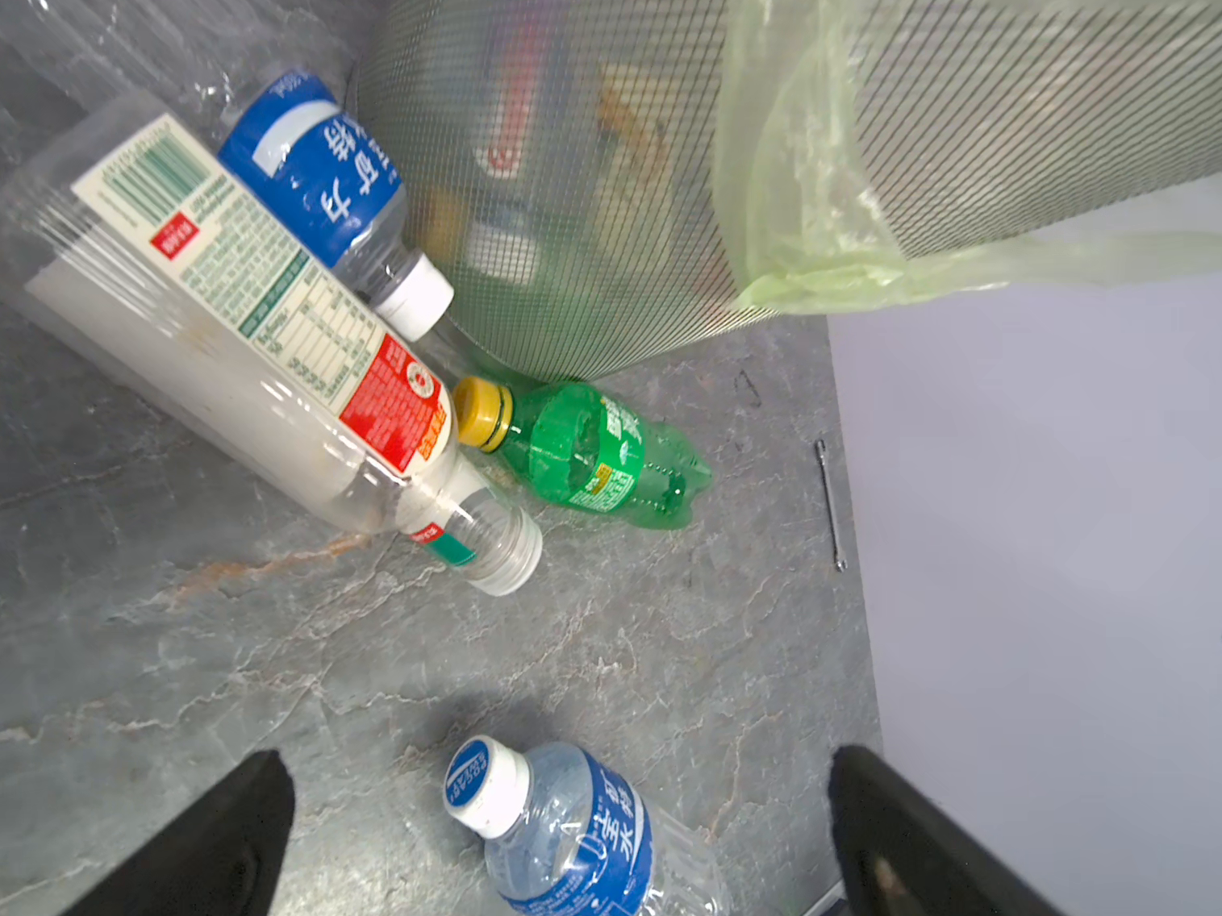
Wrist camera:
How much is the width of the white-capped bottle seen at column 131, row 247?
(1) 4.2 in
(2) 2.5 in
Answer: (2) 2.5 in
What does the green bottle seen at column 605, row 463 measure across?
(1) 1.3 in
(2) 3.8 in
(3) 0.8 in
(4) 2.2 in
Answer: (4) 2.2 in
Can you tell me whether the green bottle seen at column 605, row 463 or the white-capped bottle seen at column 131, row 247 is closer to the camera?
(1) the green bottle
(2) the white-capped bottle
Answer: (2) the white-capped bottle
what is distance of the blue-labelled bottle seen at column 594, row 862 to the camera
(1) 16.2 in
(2) 8.5 in
Answer: (2) 8.5 in
